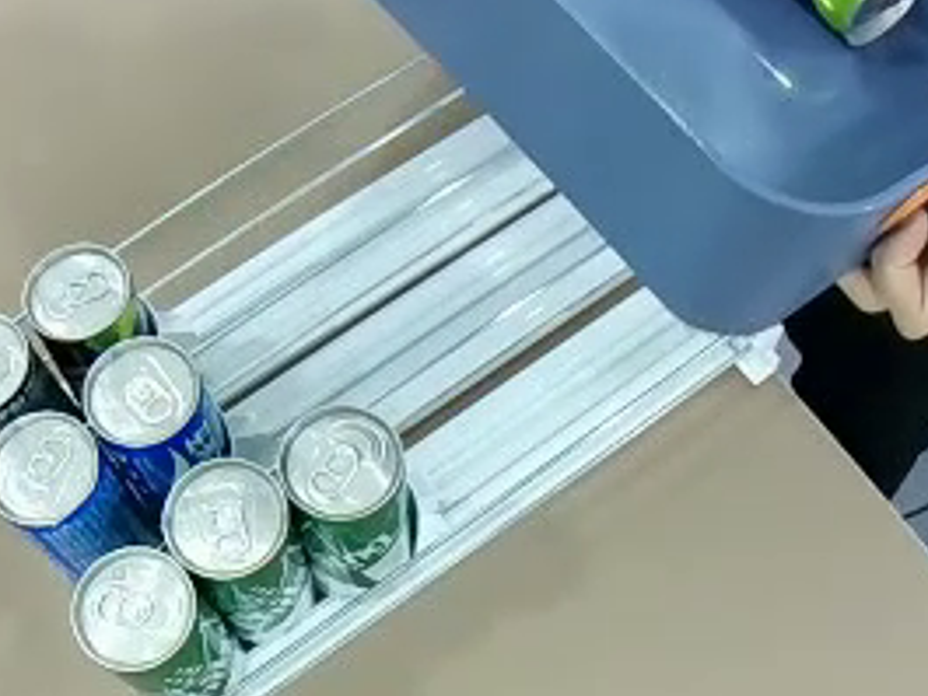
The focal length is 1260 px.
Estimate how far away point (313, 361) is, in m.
0.683
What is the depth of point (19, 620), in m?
0.648
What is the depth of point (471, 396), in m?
0.675
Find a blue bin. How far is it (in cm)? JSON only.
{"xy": [716, 85], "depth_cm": 48.7}
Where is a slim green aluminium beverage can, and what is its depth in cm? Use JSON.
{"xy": [341, 463], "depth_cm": 51.8}
